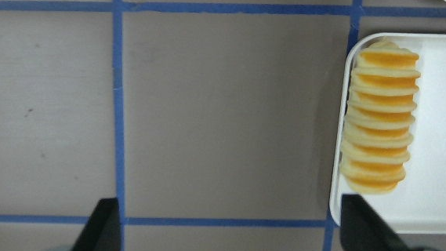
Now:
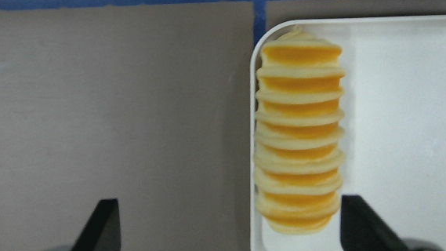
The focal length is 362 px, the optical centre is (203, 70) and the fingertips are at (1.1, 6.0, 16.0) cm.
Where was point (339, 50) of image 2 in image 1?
[417, 57]
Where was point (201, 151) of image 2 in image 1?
[297, 129]
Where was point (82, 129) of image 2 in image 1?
[208, 107]
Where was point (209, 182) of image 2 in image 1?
[301, 153]
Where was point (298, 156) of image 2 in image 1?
[382, 134]
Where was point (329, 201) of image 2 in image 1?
[398, 171]
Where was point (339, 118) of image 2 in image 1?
[413, 108]
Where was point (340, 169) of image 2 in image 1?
[409, 147]
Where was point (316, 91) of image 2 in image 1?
[401, 87]
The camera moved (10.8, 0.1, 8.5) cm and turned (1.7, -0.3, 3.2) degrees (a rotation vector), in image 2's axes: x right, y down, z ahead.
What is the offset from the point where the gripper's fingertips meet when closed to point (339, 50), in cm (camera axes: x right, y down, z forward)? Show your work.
In image 1: (417, 57)
Lens distortion: small
Without the rotation = (417, 57) rotated by (-1.7, 0.3, -3.2) degrees = (419, 56)
Parallax in x = 419 - 339 = 80 px
Pixels from centre = 419 - 203 = 216 px
Depth = (focal length · move right - pixels from centre · move ahead) / parallax = (362 · 10.8 - 216 · 8.5) / 80 = (3909.6 - 1836) / 80 = 2073.6 / 80 = 25.9 cm
Right of the camera = (x - centre x) · depth / focal length = (339 - 203) · 25.9 / 362 = 9.7 cm
Down from the camera = (y - centre y) · depth / focal length = (50 - 70) · 25.9 / 362 = -1.4 cm
Offset = (right, down, depth) - fingertips = (9.7, -1.4, 25.9) - (1.1, 6.0, 16.0) = (8.6, -7.4, 9.9) cm
If I closed now, would that point be between the fingertips? no
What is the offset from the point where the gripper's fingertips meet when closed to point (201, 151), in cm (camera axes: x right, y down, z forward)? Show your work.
In image 1: (297, 129)
Lens distortion: small
Without the rotation = (297, 129) rotated by (-1.7, 0.3, -3.2) degrees = (303, 135)
Parallax in x = 303 - 201 = 102 px
Pixels from centre = 303 - 203 = 100 px
Depth = (focal length · move right - pixels from centre · move ahead) / parallax = (362 · 10.8 - 100 · 8.5) / 102 = (3909.6 - 850) / 102 = 3059.6 / 102 = 30.0 cm
Right of the camera = (x - centre x) · depth / focal length = (201 - 203) · 30.0 / 362 = -0.2 cm
Down from the camera = (y - centre y) · depth / focal length = (151 - 70) · 30.0 / 362 = 6.7 cm
Offset = (right, down, depth) - fingertips = (-0.2, 6.7, 30.0) - (1.1, 6.0, 16.0) = (-1.3, 0.7, 14.0) cm
If I closed now, would that point be between the fingertips? no
